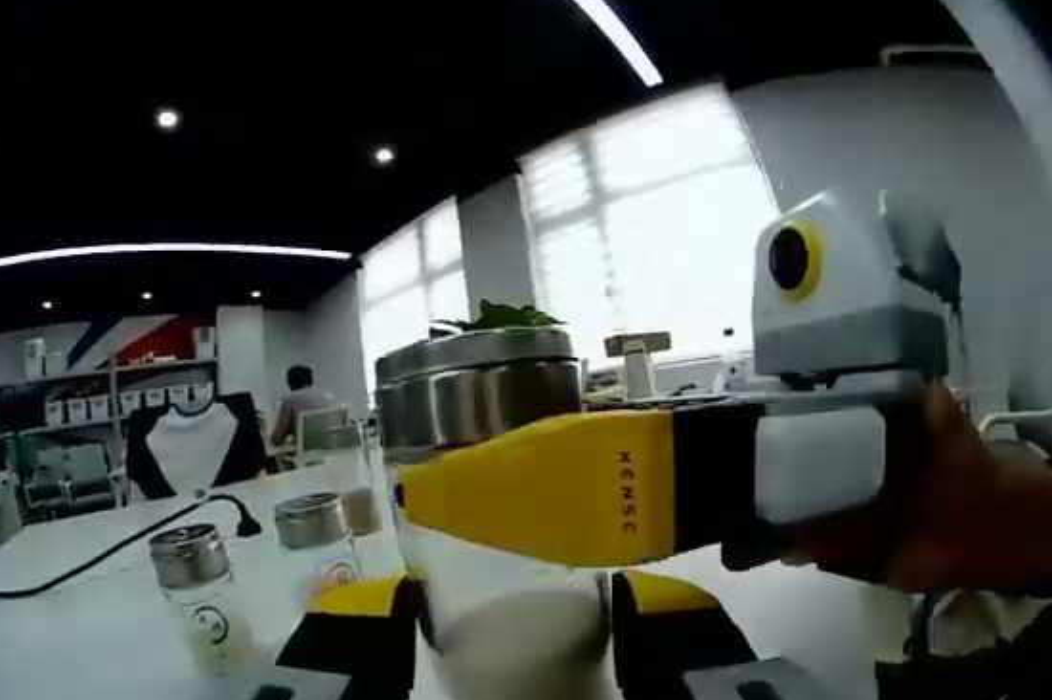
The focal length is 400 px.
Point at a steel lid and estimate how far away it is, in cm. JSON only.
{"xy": [507, 345], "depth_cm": 8.4}
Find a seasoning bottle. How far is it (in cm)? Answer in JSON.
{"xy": [192, 567], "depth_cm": 13.2}
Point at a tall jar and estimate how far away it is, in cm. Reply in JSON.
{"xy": [515, 628], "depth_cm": 8.4}
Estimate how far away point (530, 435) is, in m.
0.062
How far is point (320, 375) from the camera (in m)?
4.819
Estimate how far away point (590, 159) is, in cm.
242.8
